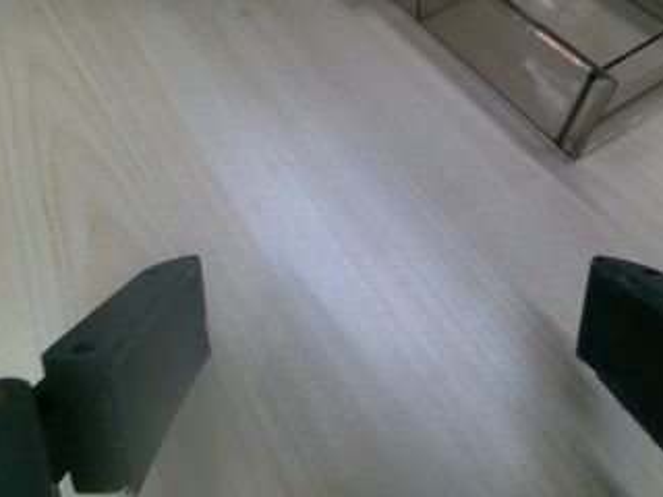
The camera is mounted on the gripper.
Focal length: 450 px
**Question:** Figure out whether the box at (585, 94) or the spot at (305, 59) is nearer the camera.
[A] the box at (585, 94) [B] the spot at (305, 59)
**Answer:** A

**Question:** How far is the spot at (59, 421) away from the box at (585, 94)?
[A] 24.7 centimetres [B] 3.5 centimetres [C] 6.8 centimetres [D] 12.9 centimetres
**Answer:** D

**Question:** Of the spot at (173, 237) and the spot at (204, 110), which lies nearer to the camera?
[A] the spot at (173, 237) [B] the spot at (204, 110)
**Answer:** A

